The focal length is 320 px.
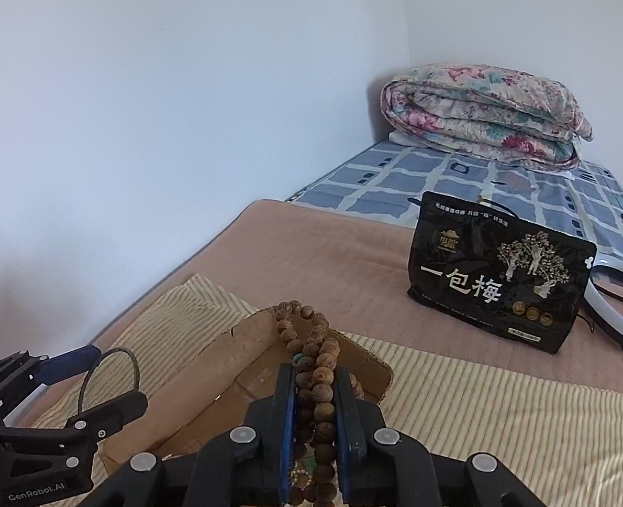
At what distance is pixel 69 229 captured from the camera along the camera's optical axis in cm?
38.1

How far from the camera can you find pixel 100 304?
44.9cm

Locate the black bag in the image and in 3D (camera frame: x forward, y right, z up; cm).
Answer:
[499,274], at (34.6, 22.9, -2.0)

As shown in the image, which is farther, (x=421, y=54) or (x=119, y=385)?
(x=421, y=54)

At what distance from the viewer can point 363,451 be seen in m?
0.066

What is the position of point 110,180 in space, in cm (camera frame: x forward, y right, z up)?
(42.3, -30.9, 12.1)

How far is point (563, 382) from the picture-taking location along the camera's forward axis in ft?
0.916

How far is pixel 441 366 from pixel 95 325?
0.524 metres

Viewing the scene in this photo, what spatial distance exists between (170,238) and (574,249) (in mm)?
616

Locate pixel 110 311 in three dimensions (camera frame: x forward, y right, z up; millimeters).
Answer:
(468, -342, -90)

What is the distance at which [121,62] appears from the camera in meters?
0.371

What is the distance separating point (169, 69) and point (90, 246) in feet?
1.043

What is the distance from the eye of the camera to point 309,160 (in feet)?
2.783

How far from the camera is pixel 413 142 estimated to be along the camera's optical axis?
1061mm

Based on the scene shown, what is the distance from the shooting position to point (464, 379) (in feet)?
1.021

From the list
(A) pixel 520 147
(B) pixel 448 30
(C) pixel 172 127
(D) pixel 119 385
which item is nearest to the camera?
(D) pixel 119 385

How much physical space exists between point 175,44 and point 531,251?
61.2 centimetres

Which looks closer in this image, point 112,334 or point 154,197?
point 112,334
